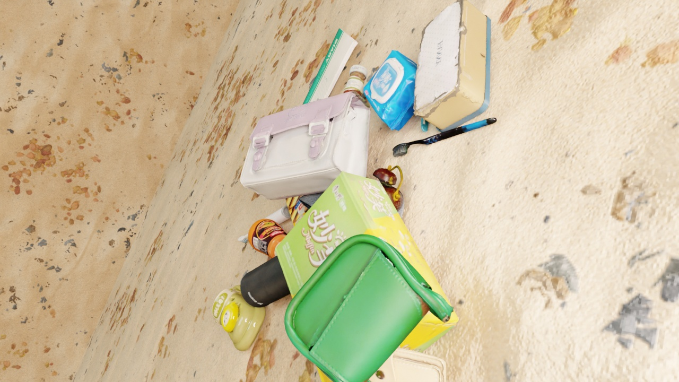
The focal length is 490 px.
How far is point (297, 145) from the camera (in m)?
0.73
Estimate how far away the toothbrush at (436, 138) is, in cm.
64.5
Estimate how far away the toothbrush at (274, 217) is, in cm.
102.8
